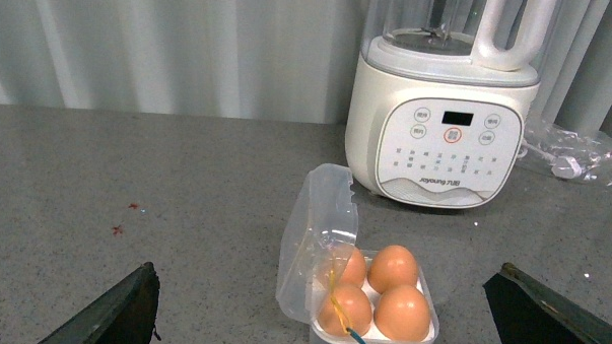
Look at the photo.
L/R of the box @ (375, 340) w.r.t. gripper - Right.
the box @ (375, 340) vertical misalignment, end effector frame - Down: 17.6 cm.
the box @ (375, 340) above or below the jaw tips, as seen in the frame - Below.
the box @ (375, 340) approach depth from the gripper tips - 12.8 cm.
